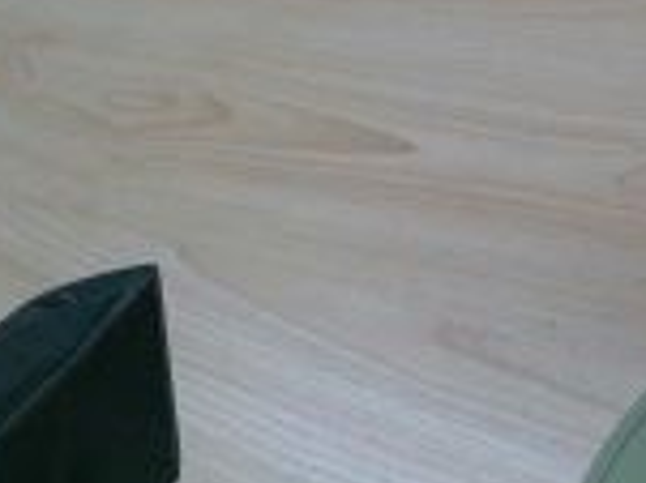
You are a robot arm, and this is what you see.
point (335, 190) vs point (485, 455) closest = point (485, 455)
point (267, 275) distance to camera = 269 millimetres
camera distance point (211, 40) minus point (459, 160) = 80 millimetres
point (352, 23) distance from lens = 318 millimetres
point (310, 309) distance from viewpoint = 256 millimetres
Euclidean point (459, 160)–point (335, 190) = 38 millimetres
point (352, 23) distance from point (267, 275) = 100 millimetres
spatial distance point (211, 40) to point (310, 309) = 130 millimetres
